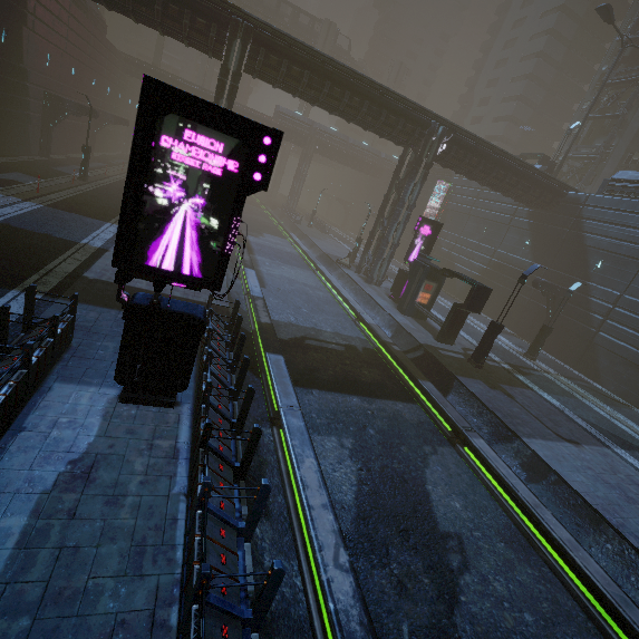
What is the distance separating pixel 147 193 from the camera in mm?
6208

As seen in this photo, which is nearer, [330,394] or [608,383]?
[330,394]

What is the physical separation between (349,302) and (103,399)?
1660cm

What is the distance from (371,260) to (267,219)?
1067 inches

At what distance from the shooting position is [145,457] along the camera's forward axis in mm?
6563

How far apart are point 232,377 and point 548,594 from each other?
906 centimetres

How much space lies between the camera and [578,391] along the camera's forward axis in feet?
66.7

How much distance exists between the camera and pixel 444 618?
22.7ft

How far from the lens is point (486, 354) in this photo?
17554mm

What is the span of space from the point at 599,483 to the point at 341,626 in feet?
34.7

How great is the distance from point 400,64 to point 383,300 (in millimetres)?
58798

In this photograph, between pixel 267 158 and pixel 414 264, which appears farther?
pixel 414 264

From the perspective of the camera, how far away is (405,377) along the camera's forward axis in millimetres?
16094

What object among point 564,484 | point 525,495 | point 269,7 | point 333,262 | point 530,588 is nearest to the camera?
point 530,588

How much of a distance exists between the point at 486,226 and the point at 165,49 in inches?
2663

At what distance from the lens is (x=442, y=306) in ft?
98.9

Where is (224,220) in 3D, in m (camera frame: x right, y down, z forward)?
(-1.78, -1.88, 6.72)

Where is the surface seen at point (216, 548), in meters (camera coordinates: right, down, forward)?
(-1.39, 3.10, 4.95)

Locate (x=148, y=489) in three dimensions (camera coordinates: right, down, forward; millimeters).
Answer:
(-2833, 2810, 6035)

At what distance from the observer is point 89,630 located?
421cm

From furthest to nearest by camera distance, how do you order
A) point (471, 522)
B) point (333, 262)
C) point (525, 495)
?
1. point (333, 262)
2. point (525, 495)
3. point (471, 522)

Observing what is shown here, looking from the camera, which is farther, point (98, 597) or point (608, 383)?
point (608, 383)

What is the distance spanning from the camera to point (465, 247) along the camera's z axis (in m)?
38.0
